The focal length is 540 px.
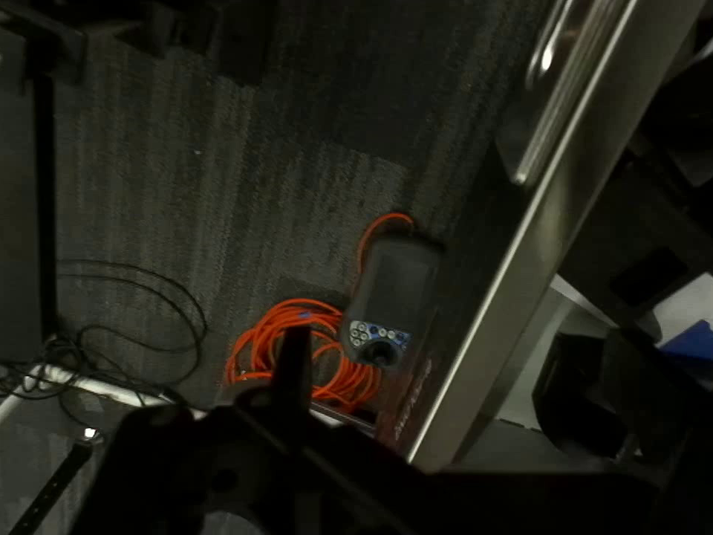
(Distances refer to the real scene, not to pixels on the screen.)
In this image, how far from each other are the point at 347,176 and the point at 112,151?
17.44 inches

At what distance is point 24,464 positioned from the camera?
1506 mm

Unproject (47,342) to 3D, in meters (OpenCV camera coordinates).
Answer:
(-0.162, 0.040, 0.285)

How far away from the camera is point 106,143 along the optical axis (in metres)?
1.013

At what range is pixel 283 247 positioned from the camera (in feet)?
3.556

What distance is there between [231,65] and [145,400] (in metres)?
0.822

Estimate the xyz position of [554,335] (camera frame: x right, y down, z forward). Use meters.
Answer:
(0.096, 0.033, 0.264)

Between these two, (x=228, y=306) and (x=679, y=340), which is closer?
(x=679, y=340)

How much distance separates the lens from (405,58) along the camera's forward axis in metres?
0.881

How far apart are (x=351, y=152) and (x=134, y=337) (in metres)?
0.669

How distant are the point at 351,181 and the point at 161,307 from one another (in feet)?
1.704

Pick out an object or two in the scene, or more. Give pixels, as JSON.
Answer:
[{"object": "drawer", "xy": [536, 260]}]

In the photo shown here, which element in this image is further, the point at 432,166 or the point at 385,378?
the point at 385,378

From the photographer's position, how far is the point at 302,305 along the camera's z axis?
1137 millimetres

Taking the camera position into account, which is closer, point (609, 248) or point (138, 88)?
point (609, 248)

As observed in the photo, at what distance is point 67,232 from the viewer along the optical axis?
1.120m

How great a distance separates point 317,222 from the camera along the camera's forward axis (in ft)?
3.443

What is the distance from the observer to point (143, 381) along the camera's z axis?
51.03 inches
